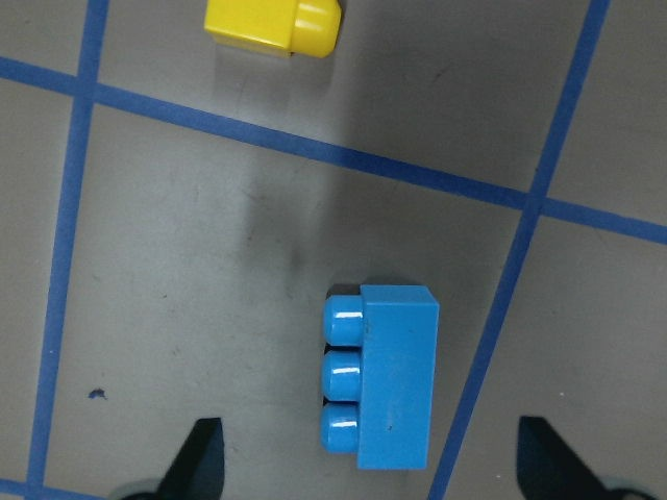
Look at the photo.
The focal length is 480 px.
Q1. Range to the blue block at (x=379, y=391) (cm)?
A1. Approximately 24.8 cm.

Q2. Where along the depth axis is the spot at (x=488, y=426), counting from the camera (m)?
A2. Approximately 0.291 m.

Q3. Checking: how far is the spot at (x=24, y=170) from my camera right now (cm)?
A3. Approximately 24.4 cm.

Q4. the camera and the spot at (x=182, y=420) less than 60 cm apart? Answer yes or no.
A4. Yes.

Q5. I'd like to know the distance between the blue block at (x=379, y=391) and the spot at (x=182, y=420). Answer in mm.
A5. Approximately 119 mm.

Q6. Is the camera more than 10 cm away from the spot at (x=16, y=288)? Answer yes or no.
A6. Yes.

